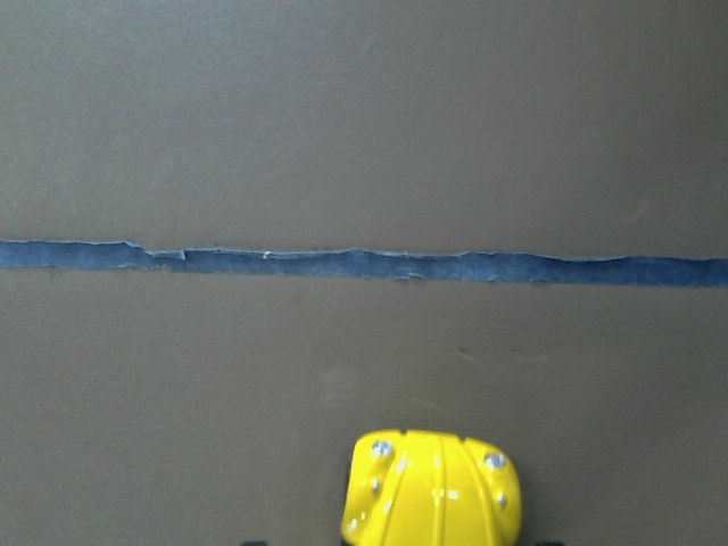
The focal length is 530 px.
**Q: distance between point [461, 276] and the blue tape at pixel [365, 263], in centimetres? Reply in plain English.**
The estimated distance from the blue tape at pixel [365, 263] to point [461, 276] is 3.1 cm.

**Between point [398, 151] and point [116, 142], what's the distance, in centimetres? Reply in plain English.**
The straight-line distance between point [398, 151] and point [116, 142] is 9.3 cm.

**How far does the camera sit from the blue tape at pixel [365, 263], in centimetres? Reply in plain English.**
By my estimate, the blue tape at pixel [365, 263] is 17.0 cm from the camera.

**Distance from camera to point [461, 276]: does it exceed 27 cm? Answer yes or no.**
no

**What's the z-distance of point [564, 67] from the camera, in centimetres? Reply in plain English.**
The distance between the camera and point [564, 67] comes out to 18.4 cm.

